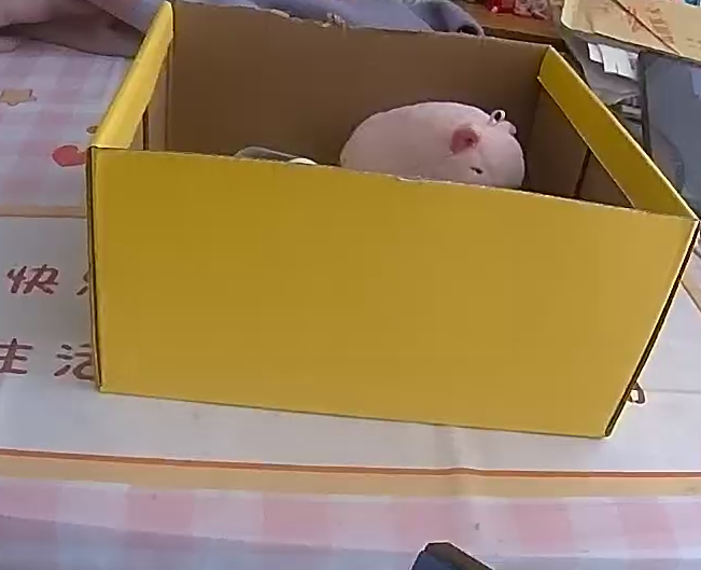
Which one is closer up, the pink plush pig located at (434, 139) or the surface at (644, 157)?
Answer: The surface at (644, 157)
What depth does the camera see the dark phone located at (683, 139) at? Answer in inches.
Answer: 23.5 inches
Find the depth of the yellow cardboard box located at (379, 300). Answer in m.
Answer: 0.316 metres
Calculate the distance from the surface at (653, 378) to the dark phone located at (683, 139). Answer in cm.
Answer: 26.1 centimetres
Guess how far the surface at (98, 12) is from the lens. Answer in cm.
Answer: 67.8 centimetres
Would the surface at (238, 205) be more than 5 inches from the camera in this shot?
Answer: Yes
